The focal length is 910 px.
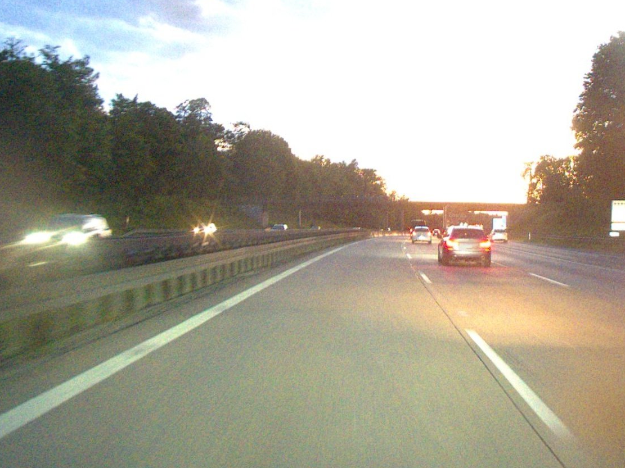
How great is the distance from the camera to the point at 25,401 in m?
7.70

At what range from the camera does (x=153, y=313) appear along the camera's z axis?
1519 centimetres

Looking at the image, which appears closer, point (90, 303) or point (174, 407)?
point (174, 407)

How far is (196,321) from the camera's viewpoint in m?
13.8

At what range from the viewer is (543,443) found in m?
6.23

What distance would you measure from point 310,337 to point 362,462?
6.20 metres

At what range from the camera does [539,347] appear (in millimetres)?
11175

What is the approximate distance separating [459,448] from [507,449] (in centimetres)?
32

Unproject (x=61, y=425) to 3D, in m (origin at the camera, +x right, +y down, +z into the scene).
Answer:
(-1.86, 1.35, 6.91)

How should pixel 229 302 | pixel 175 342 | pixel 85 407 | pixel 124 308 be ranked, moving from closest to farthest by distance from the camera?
pixel 85 407, pixel 175 342, pixel 124 308, pixel 229 302

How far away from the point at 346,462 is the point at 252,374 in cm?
337

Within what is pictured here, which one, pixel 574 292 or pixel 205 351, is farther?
pixel 574 292

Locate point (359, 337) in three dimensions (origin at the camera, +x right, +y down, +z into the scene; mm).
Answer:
(622, 1318, 12083)

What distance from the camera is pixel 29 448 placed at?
20.2 ft

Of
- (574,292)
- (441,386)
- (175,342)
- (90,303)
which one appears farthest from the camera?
(574,292)

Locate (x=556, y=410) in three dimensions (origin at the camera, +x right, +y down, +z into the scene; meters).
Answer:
(2.00, 1.38, 7.35)

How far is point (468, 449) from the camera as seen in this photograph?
606cm

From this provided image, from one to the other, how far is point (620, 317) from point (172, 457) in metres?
11.0

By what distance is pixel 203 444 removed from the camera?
6205 mm

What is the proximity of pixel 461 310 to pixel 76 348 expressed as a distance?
715 centimetres

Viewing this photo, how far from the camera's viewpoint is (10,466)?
569 cm

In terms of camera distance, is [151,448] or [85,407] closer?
[151,448]

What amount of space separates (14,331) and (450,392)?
6189 mm
